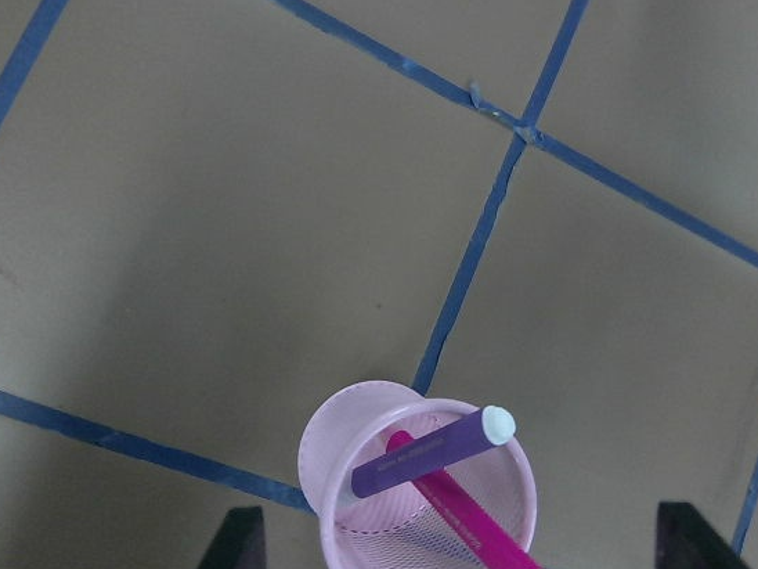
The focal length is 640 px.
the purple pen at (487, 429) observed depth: 9.6 inches
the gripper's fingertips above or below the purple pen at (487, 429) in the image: below
